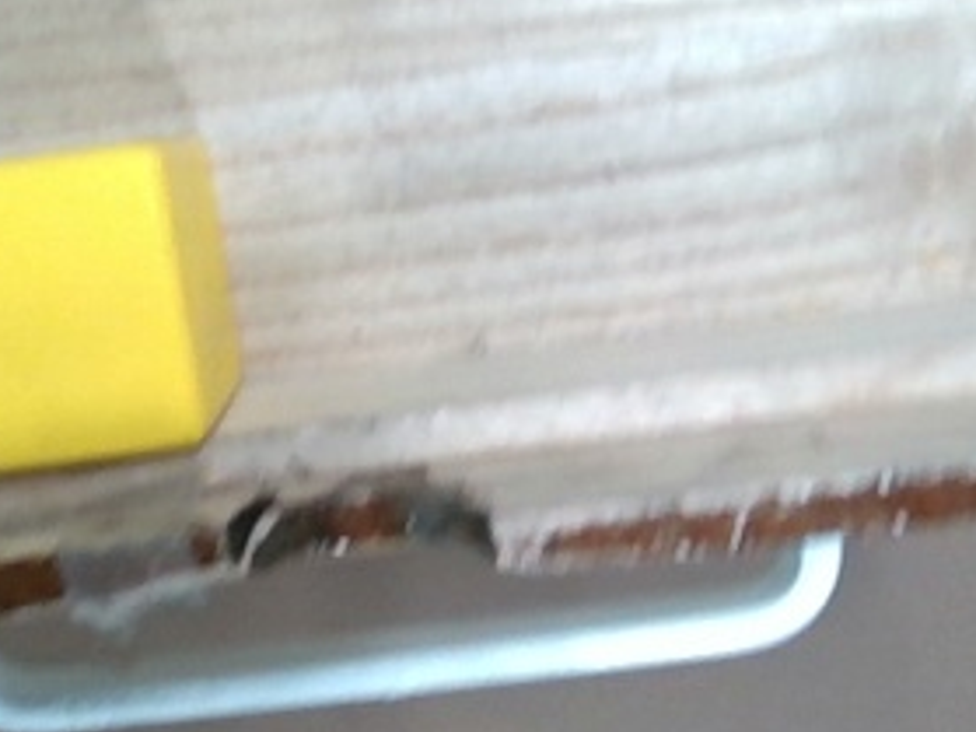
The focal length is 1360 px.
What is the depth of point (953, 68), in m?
0.254
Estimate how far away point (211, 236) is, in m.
0.247
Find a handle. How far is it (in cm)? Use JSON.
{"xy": [397, 646], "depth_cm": 26.6}
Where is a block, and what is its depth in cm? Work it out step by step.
Location: (50, 316)
Edge pixels: (29, 156), (79, 467)
Size in the image = √((79 - 29)² + (467 - 156)²) = 315 px
Actual size ≈ 5.0 cm
Depth = focal length × actual size / size in the image = 1360 × 5.0 / 315 = 21.6 cm
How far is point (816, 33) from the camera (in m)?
0.253
